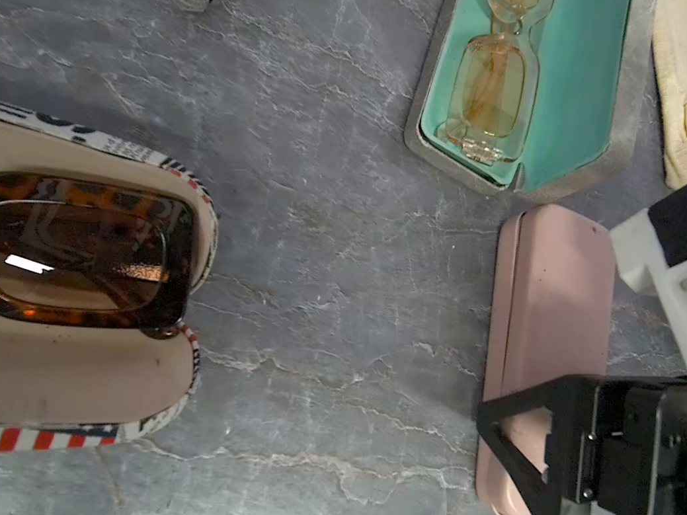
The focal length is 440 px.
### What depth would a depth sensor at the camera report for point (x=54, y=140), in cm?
Approximately 14.4 cm.

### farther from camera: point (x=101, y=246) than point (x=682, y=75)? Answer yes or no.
No.

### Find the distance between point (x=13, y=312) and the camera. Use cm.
Approximately 15.1 cm.

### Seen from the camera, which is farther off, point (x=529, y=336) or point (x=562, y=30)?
Point (x=562, y=30).

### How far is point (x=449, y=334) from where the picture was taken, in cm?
Approximately 24.3 cm.

